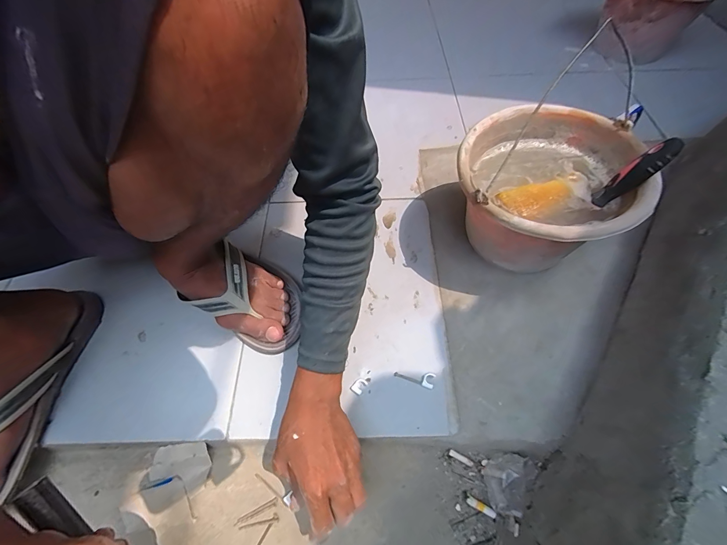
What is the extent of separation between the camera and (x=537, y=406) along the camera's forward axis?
1.353 ft

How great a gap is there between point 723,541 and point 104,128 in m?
0.426

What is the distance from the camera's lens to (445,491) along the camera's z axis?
408 mm

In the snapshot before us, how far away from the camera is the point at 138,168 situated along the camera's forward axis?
0.177m

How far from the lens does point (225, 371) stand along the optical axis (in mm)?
454

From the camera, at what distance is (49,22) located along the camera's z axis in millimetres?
127

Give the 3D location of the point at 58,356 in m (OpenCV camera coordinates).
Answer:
(-0.403, 0.111, 0.436)

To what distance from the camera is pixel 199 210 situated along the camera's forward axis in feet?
0.760

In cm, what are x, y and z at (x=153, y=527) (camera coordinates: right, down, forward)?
(-24.7, 30.1, 39.0)

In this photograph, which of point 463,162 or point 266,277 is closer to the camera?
point 463,162

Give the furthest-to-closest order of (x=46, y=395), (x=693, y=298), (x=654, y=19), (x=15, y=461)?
(x=654, y=19) → (x=46, y=395) → (x=15, y=461) → (x=693, y=298)

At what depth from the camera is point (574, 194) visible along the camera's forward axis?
454 millimetres

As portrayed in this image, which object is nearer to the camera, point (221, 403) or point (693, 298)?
point (693, 298)

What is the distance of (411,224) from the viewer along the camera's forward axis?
1.905ft

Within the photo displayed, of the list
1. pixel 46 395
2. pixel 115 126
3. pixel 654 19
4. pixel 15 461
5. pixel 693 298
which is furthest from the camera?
pixel 654 19

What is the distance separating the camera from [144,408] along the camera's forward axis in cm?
43.2

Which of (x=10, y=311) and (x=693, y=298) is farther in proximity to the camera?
(x=10, y=311)

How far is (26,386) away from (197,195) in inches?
16.08

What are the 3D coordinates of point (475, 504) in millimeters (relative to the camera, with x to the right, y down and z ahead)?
(134, 277, 394)

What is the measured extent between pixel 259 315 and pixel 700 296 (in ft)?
1.612

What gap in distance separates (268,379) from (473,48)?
170.4 cm

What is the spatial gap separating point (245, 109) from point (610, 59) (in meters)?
1.039
